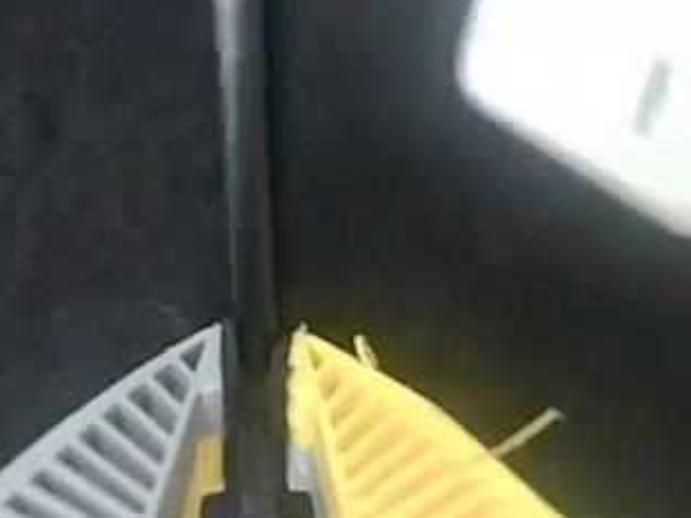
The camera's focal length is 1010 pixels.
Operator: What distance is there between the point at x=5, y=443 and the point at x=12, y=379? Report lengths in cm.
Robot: 1.0 centimeters
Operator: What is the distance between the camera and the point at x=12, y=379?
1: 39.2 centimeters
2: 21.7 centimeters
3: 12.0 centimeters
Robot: 3
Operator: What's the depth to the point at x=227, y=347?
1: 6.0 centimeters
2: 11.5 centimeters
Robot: 2
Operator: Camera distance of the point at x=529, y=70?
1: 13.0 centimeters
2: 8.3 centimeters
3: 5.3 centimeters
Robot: 2
